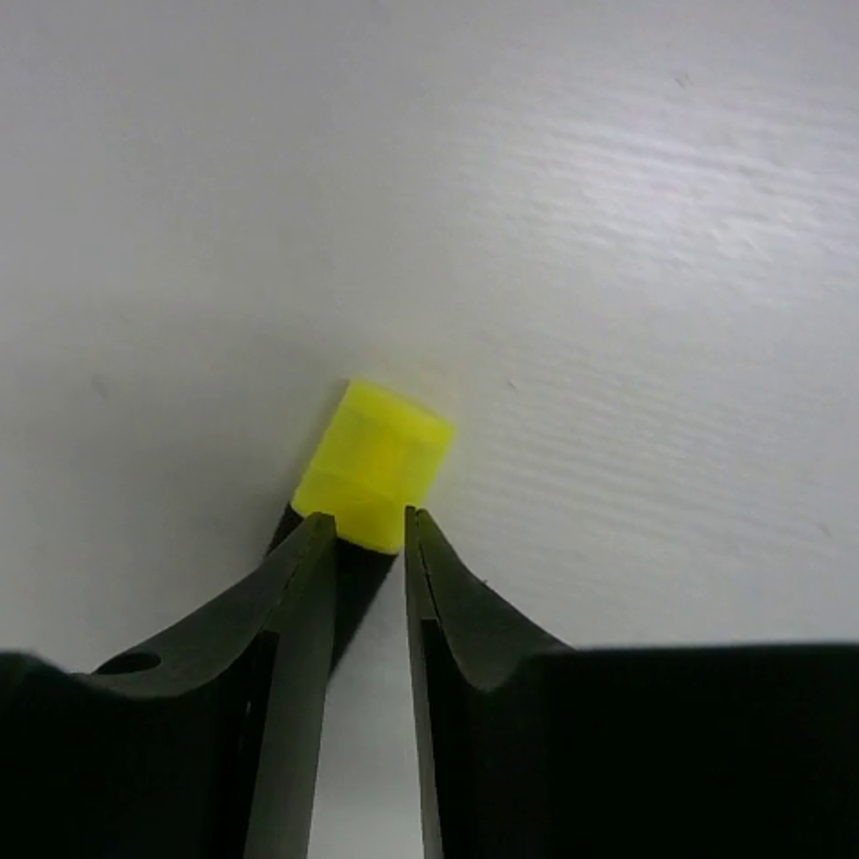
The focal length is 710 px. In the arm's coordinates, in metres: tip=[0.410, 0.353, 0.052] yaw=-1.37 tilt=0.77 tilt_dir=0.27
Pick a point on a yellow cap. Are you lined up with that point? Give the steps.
Yellow cap: pixel (374, 466)
Going straight down, the gripper lands at: (373, 518)
Gap right in the image ≈ 0.000 m
Gap up in the image ≈ 0.012 m
Image right, in the arm's axes = (cos(yaw), sin(yaw)) = (cos(-1.37), sin(-1.37)) = (0.199, -0.980)
Image up, in the arm's axes = (-sin(yaw), cos(yaw)) = (0.980, 0.199)
Move = gap right · image right + gap up · image up = 0.000 · (0.199, -0.980) + 0.012 · (0.980, 0.199) = (0.012, 0.002) m
Target = tip + move = (0.410, 0.353) + (0.012, 0.002) = (0.422, 0.355) m
Distance to move = √(0.012² + 0.002²) = 0.012 m
Lined up (within 0.02 m)? 0.012 < 0.02, so yes
